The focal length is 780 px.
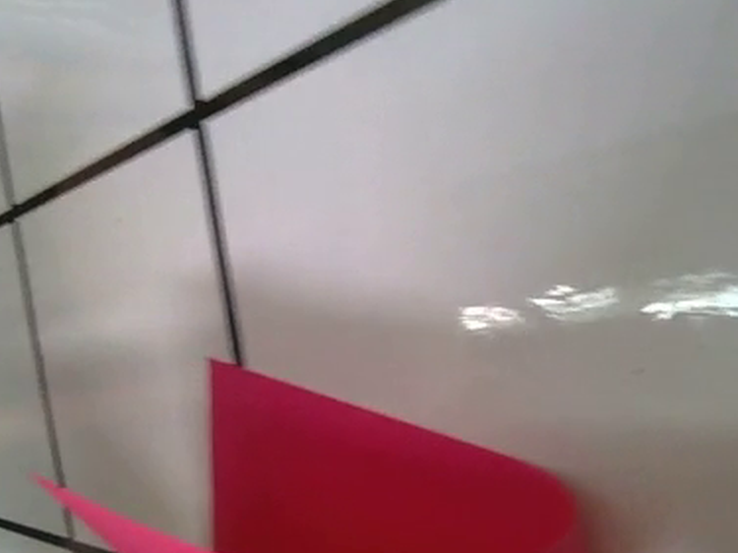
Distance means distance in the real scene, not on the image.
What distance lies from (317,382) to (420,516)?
0.097ft

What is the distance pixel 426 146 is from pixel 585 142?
0.081 ft

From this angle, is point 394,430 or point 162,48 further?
point 162,48

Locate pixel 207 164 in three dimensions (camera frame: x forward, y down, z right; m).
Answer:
(0.152, -0.022, -0.032)

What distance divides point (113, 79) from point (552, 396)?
123 mm

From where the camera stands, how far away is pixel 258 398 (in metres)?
0.15

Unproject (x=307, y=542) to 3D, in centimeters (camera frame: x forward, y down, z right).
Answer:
(14.2, 5.0, -1.1)

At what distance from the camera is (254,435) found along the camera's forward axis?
0.15 m

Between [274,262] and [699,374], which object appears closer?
[699,374]

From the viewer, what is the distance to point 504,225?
107 mm

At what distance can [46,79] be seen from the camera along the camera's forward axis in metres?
0.20

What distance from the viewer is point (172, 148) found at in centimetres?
16.0

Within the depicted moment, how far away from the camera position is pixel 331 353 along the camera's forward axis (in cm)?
13.3

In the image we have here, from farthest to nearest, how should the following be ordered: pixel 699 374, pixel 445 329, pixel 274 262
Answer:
1. pixel 274 262
2. pixel 445 329
3. pixel 699 374

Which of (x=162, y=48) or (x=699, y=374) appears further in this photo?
(x=162, y=48)

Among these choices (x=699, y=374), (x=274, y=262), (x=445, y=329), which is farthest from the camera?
(x=274, y=262)

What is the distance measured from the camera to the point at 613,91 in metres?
0.10

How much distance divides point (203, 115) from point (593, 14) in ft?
0.26

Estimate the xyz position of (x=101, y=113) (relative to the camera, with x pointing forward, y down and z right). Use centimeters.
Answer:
(17.9, -3.8, -6.2)

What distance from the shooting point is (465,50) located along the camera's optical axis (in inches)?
4.28

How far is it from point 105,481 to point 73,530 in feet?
0.10

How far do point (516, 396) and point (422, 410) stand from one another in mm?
18

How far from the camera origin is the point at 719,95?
0.09m
